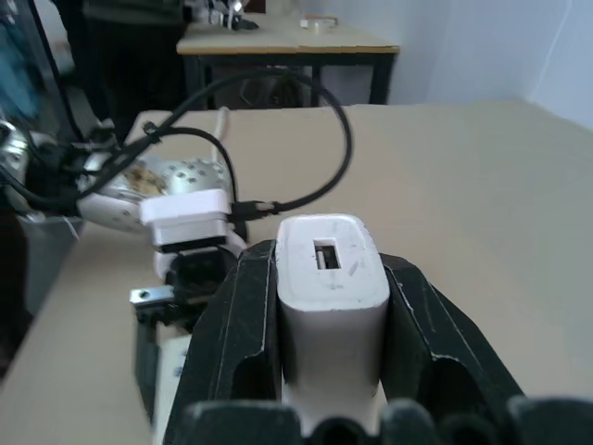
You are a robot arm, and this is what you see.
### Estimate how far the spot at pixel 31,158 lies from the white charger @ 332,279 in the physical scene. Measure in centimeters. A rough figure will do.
29 cm

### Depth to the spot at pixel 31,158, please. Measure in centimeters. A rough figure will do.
28 cm

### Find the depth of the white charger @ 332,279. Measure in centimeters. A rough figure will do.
7 cm

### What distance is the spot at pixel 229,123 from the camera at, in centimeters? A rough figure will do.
64 cm

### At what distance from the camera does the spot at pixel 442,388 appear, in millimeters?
61 mm

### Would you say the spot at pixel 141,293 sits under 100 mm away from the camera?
no

